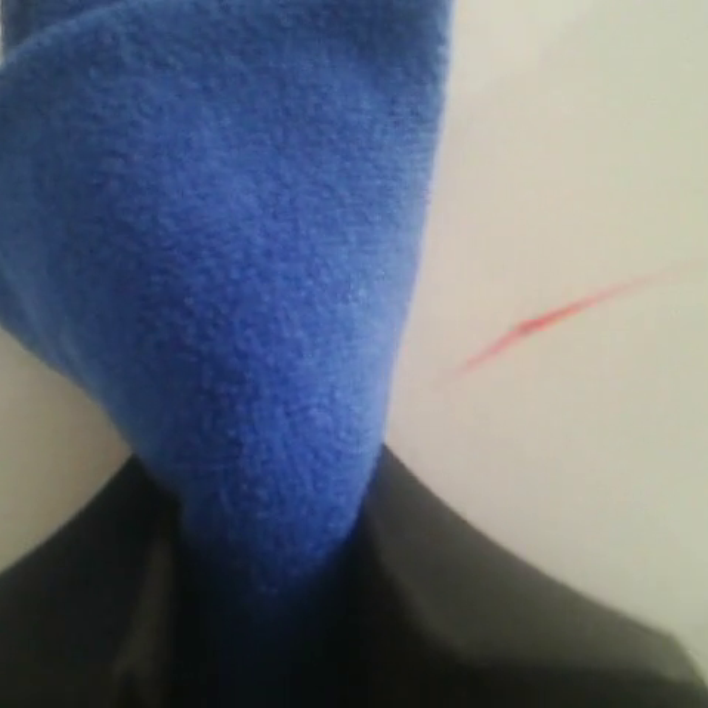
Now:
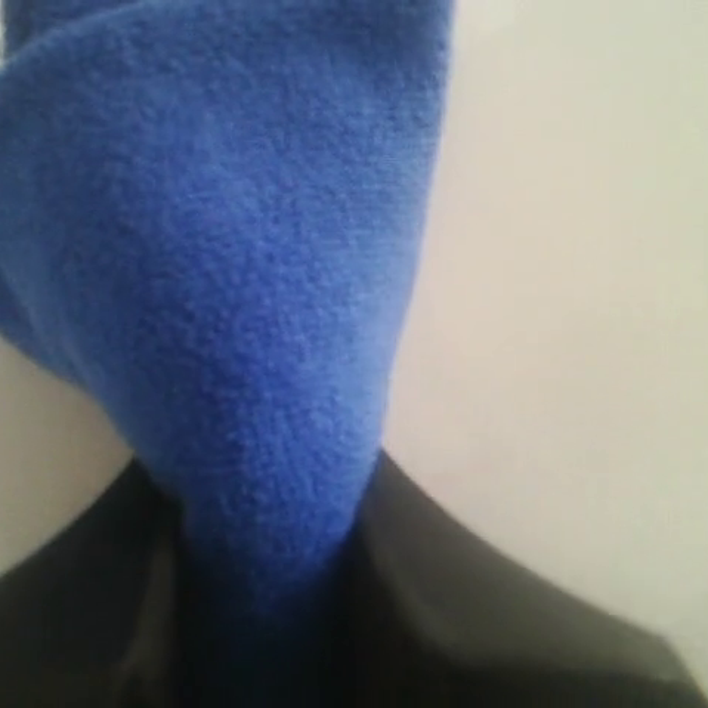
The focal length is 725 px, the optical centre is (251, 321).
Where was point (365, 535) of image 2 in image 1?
on the gripper
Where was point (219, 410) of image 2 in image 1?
moved
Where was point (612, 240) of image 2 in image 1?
out of view
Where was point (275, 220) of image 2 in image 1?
moved
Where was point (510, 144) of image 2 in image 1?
out of view
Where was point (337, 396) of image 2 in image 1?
moved
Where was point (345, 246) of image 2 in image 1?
moved
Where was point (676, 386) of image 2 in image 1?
out of view
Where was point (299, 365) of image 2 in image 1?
moved
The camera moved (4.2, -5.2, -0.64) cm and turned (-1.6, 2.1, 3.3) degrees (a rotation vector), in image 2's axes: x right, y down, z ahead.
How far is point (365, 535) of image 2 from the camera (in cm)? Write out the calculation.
Same point in image 1: it moves with the camera, so can't triangulate
Depth by eye ~ 8.4 cm
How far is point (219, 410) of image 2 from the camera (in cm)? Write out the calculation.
Same point in image 1: it moved, so can't triangulate
Depth by eye ~ 8.7 cm
